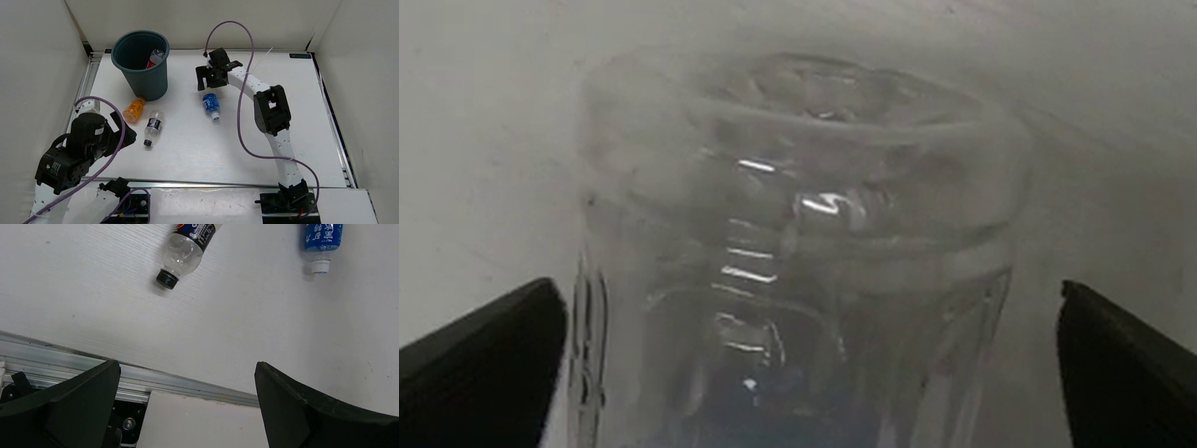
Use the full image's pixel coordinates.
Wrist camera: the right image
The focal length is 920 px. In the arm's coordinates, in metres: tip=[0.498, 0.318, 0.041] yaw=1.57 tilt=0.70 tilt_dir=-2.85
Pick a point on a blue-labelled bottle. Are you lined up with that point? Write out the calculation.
Blue-labelled bottle: pixel (790, 393)
Spot straight below the gripper: (813, 293)
Gap right in the image: about -0.003 m
Gap up in the image: about -0.017 m
Image right, in the arm's axes = (cos(yaw), sin(yaw)) = (cos(1.57), sin(1.57)) = (0.001, 1.000)
Image up, in the arm's axes = (-sin(yaw), cos(yaw)) = (-1.000, 0.001)
Move = gap right * image right + gap up * image up = -0.003 * (0.001, 1.000) + (-0.017) * (-1.000, 0.001) = (0.017, -0.003) m
Goal = tip + move = (0.498, 0.318) + (0.017, -0.003) = (0.515, 0.315) m
Length of the move = sqrt(0.017^2 + (-0.003)^2) = 0.017 m
Lined up (within 0.02 m)? 0.017 < 0.02, so yes
